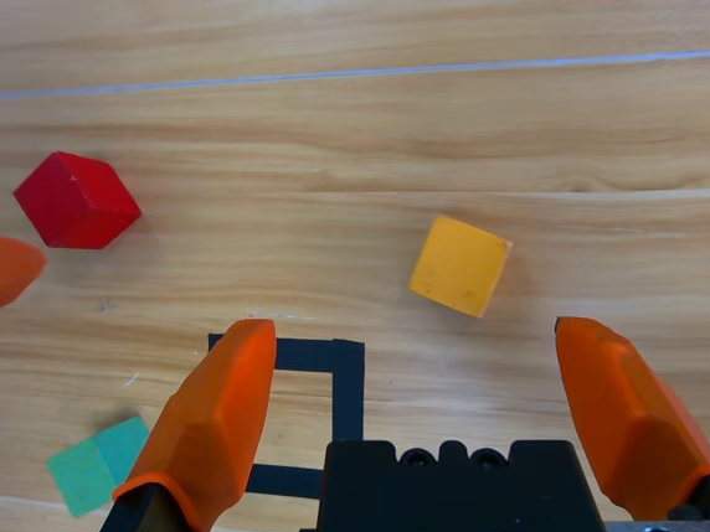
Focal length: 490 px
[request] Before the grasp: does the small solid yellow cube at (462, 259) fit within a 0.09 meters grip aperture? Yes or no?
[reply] yes
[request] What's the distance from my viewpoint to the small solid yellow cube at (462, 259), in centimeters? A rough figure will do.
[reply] 23
